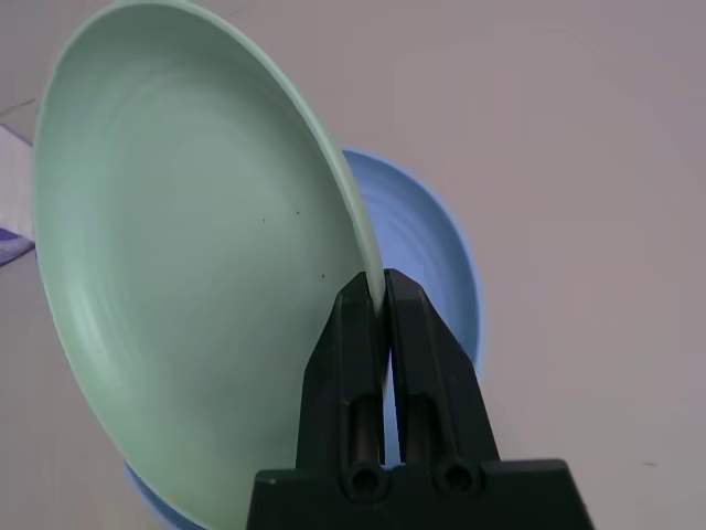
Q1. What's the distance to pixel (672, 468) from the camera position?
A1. I'd estimate 16.2cm.

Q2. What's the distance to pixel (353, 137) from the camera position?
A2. I'd estimate 25.8cm.

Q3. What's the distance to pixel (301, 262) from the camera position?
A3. I'd estimate 14.3cm.

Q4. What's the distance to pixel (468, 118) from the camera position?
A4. I'd estimate 24.1cm.

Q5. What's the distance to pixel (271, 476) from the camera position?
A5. I'd estimate 6.4cm.

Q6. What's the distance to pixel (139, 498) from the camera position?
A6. I'd estimate 21.7cm.

